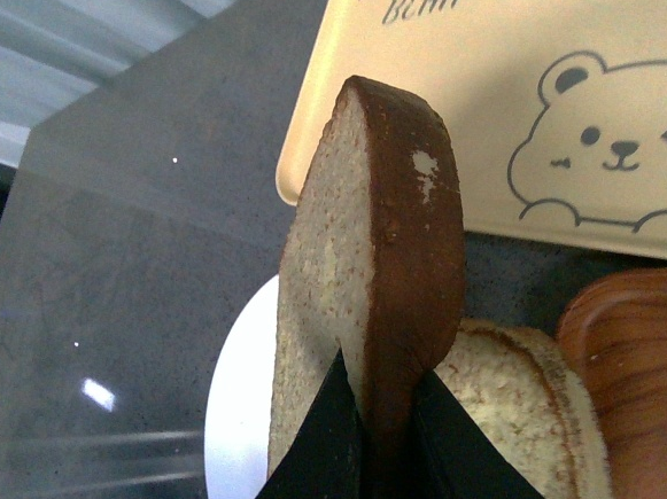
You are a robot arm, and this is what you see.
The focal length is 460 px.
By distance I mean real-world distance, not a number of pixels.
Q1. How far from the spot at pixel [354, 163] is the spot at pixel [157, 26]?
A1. Estimated: 0.621 metres.

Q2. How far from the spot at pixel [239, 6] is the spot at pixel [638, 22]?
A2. Estimated: 0.416 metres.

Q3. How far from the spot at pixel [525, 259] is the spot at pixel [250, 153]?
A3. Estimated: 0.271 metres.

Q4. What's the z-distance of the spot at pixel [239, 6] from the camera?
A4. It's roughly 0.502 metres from the lens.

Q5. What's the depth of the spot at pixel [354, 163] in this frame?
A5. Roughly 0.094 metres from the viewpoint.

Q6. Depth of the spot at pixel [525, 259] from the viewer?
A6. That's 0.217 metres.

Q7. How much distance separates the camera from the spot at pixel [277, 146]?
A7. 0.385 metres, roughly.

